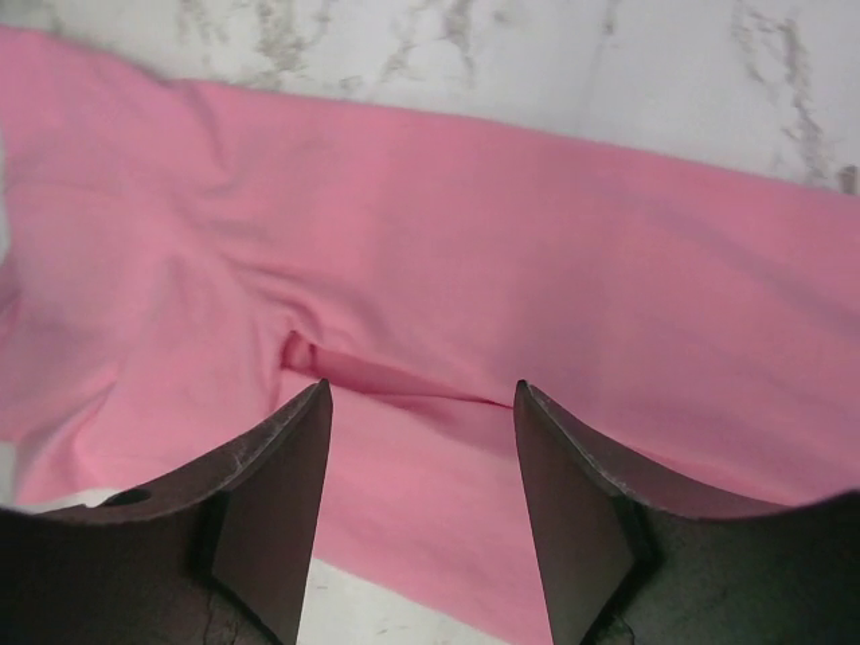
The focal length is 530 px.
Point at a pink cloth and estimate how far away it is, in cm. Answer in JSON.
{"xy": [225, 245], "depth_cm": 28.7}
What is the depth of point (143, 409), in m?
0.29
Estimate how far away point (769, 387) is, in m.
0.22
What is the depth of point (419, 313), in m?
0.26
